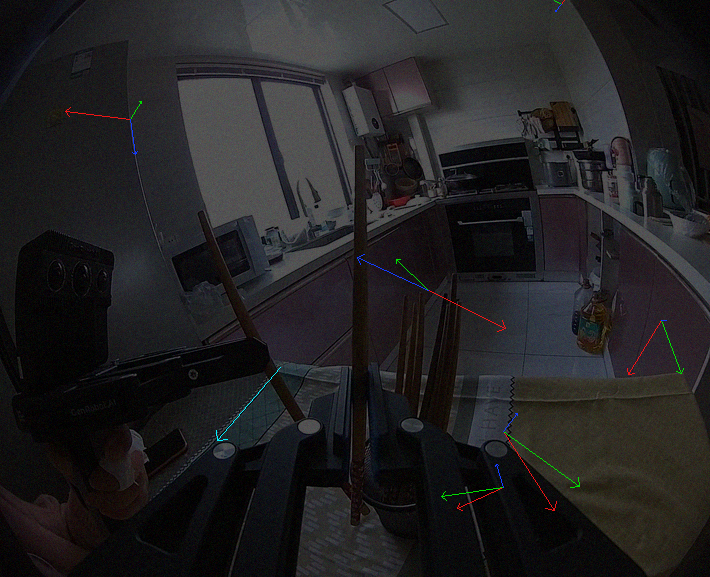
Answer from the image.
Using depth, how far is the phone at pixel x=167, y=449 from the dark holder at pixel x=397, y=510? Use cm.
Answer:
45.7 centimeters.
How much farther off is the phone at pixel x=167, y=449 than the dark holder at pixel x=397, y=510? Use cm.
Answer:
21.5 centimeters.
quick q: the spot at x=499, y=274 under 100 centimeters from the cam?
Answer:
No.
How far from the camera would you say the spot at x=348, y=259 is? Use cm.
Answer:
125.9 centimeters.
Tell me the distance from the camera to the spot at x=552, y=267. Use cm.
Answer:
187.1 centimeters.
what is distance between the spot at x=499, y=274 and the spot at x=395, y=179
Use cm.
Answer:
140.5 centimeters.
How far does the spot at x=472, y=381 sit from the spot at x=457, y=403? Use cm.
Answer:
4.0 centimeters.
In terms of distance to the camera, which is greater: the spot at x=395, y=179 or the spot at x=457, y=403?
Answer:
The spot at x=395, y=179.
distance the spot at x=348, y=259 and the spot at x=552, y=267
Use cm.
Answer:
181.2 centimeters.
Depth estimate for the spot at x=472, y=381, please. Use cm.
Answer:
35.3 centimeters.
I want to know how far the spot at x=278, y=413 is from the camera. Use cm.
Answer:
42.5 centimeters.
